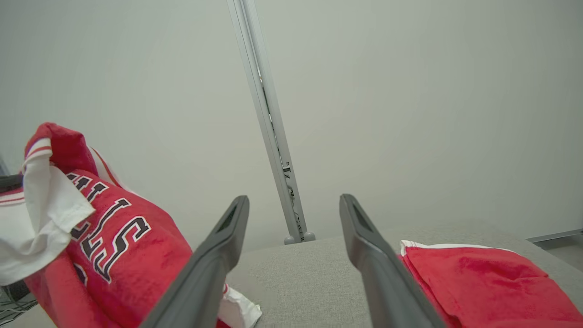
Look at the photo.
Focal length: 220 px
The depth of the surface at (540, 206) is 68.4 centimetres.
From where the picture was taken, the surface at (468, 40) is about 58.2 centimetres away.
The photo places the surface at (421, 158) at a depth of 68.2 centimetres.
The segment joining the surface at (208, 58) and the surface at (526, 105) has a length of 93.0 centimetres.
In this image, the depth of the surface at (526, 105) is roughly 60.8 centimetres.
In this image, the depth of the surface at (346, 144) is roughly 69.2 centimetres.
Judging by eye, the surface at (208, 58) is 64.6 centimetres from the camera.
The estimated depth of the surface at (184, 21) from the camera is 62.2 centimetres.
